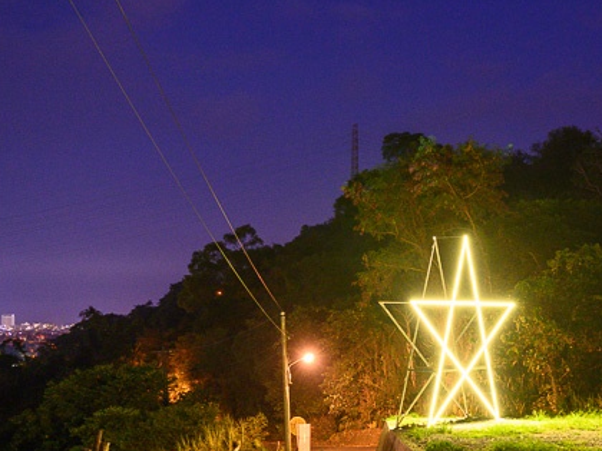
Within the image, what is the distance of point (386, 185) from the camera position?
97.9ft

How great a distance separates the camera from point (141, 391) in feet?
105

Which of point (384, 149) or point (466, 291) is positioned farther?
point (384, 149)

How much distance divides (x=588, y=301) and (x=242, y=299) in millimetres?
25999

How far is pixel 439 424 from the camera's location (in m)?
14.8

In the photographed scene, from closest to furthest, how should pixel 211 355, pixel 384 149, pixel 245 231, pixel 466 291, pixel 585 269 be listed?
pixel 585 269 → pixel 466 291 → pixel 384 149 → pixel 211 355 → pixel 245 231

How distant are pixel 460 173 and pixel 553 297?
8212 millimetres

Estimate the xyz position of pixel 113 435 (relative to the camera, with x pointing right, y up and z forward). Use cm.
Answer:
(-577, -661, 2829)

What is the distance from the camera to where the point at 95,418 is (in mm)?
29025

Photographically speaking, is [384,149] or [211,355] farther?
[211,355]

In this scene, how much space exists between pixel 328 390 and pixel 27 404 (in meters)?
16.1

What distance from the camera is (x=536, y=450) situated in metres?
10.5

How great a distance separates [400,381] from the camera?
30.1 m

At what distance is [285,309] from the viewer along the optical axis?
135 ft

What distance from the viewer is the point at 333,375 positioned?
3232 centimetres

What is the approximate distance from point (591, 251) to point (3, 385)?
32425mm

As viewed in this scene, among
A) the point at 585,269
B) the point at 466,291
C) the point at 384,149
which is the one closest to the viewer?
the point at 585,269

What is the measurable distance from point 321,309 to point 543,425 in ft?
74.7

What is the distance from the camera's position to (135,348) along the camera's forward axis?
1731 inches

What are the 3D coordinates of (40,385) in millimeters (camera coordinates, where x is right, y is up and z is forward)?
(-12385, -7806, 44298)

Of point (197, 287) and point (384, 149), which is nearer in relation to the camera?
point (384, 149)

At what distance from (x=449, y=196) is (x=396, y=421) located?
14.4 metres

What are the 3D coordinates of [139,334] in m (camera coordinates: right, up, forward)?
(-8.56, -5.93, 48.99)
